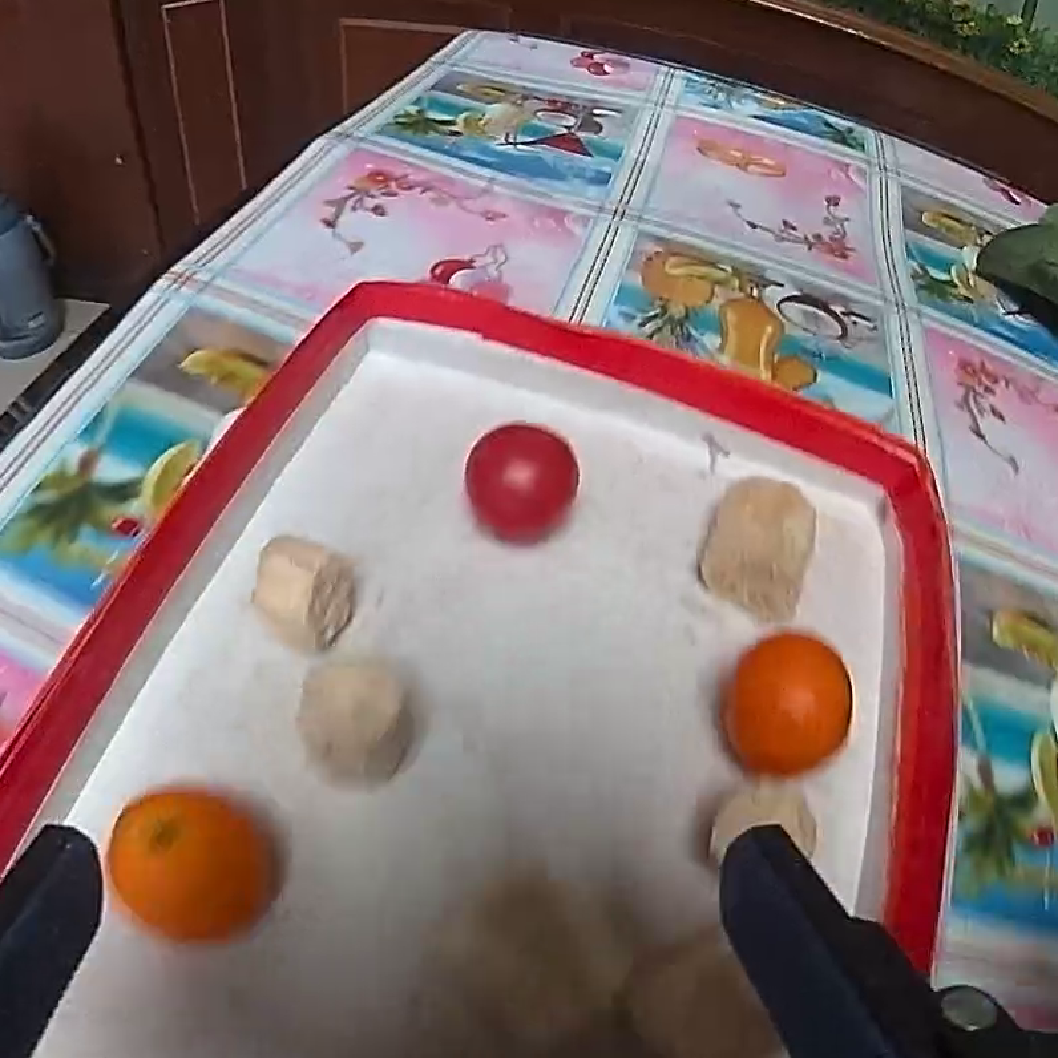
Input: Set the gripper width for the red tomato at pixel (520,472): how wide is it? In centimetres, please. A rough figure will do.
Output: 3 centimetres
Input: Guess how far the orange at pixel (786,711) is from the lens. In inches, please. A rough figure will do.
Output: 7 inches
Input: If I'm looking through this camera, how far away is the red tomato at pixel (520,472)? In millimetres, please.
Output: 211 millimetres
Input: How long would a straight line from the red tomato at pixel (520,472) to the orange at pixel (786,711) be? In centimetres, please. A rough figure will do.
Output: 9 centimetres
